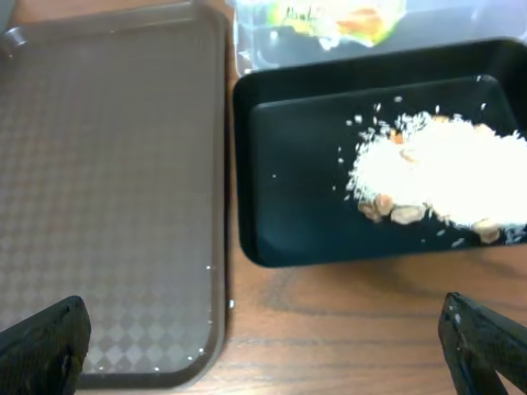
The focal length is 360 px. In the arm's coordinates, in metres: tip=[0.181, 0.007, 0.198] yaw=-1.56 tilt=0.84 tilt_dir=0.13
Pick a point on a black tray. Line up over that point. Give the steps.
Black tray: pixel (305, 226)
Going straight down, the gripper lands at: (291, 340)
Error right in the image ≈ 0.016 m
Error up in the image ≈ 0.094 m
Image right, in the arm's axes = (cos(yaw), sin(yaw)) = (cos(-1.56), sin(-1.56)) = (0.011, -1.000)
Image up, in the arm's axes = (-sin(yaw), cos(yaw)) = (1.000, 0.011)
Move = error right × image right + error up × image up = 0.016 × (0.011, -1.000) + 0.094 × (1.000, 0.011) = (0.094, -0.015) m
Target = tip + move = (0.181, 0.007) + (0.094, -0.015) = (0.275, -0.008) m
Length of the move = √(0.094² + (-0.015)²) = 0.095 m
Lined up to begin with (within 0.02 m)? 0.095 ≥ 0.02, so no
